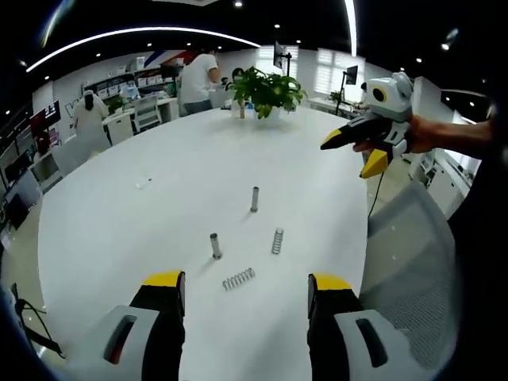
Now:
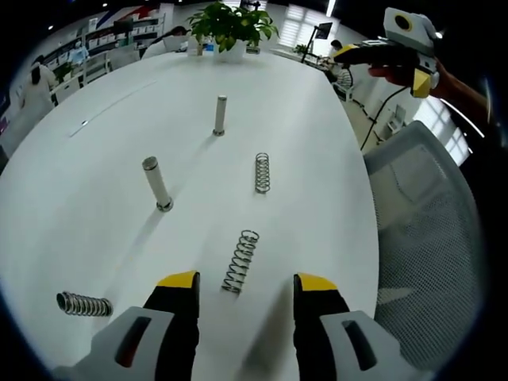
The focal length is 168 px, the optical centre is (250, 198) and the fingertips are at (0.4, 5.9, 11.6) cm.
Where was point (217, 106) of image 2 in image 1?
[253, 193]
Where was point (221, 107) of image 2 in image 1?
[255, 194]
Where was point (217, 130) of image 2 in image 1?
[253, 208]
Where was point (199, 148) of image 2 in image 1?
[240, 220]
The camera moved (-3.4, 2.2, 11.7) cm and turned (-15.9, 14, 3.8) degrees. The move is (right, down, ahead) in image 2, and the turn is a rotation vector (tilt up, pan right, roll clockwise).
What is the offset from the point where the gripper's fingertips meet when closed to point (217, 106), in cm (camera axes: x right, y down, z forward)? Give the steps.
Match in image 1: (253, 193)
Lens distortion: too large to triangulate
Estimated depth ≈ 18.9 cm
Right of the camera ≈ -4.1 cm
Down from the camera ≈ -11.7 cm
Offset = (right, down, depth) - fingertips = (-4.1, -11.7, 18.9) - (0.4, 5.9, 11.6) = (-4.5, -17.6, 7.3) cm
Is that point where the fingertips would close? no
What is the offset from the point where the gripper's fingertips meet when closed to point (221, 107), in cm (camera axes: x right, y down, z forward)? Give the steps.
Match in image 1: (255, 194)
Lens distortion: too large to triangulate
Estimated depth ≈ 18.9 cm
Right of the camera ≈ -3.7 cm
Down from the camera ≈ -11.5 cm
Offset = (right, down, depth) - fingertips = (-3.7, -11.5, 18.9) - (0.4, 5.9, 11.6) = (-4.1, -17.4, 7.3) cm
Is that point where the fingertips would close? no
